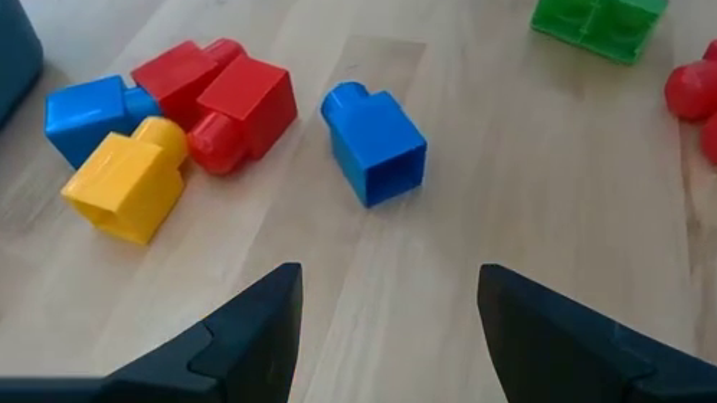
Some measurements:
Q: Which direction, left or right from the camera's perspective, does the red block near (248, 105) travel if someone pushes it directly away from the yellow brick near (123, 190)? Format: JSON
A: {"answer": "right"}
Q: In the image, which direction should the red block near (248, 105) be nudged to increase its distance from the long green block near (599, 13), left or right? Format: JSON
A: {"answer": "left"}
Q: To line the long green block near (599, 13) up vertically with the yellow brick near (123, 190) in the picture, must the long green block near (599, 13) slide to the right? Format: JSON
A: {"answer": "no"}
